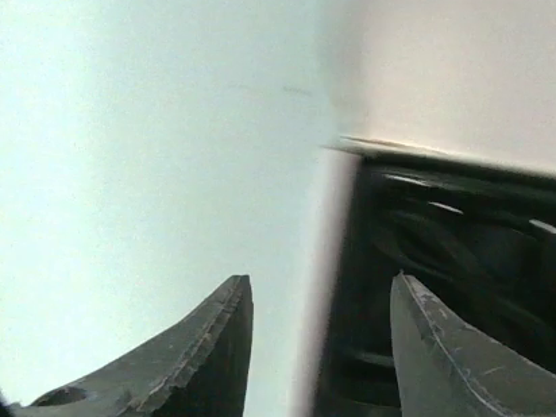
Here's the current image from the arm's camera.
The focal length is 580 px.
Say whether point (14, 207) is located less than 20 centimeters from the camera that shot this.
no
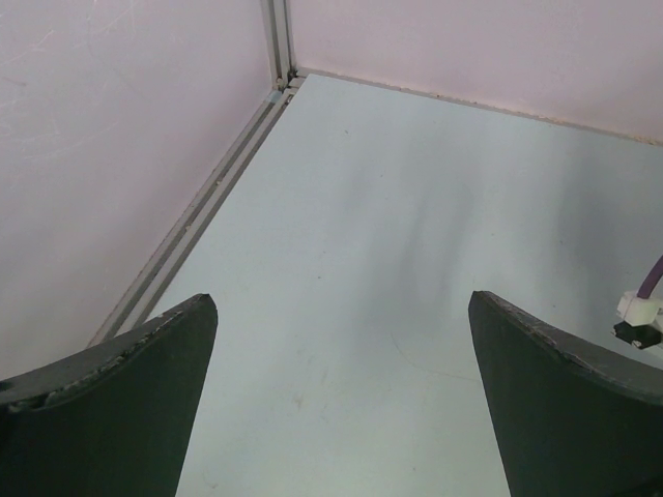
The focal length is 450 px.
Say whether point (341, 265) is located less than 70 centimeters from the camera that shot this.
yes
